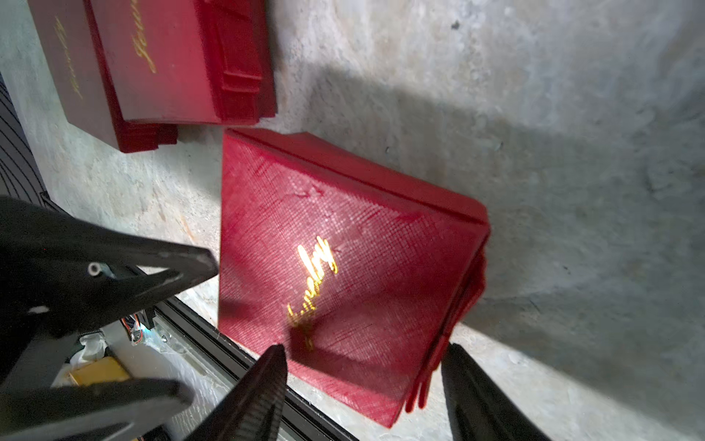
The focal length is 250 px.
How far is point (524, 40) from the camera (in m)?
0.072
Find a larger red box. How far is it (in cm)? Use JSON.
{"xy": [353, 256], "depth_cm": 8.1}
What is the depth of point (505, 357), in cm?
10.2
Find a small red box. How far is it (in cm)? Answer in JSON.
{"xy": [187, 51], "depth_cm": 9.6}
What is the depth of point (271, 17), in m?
0.112
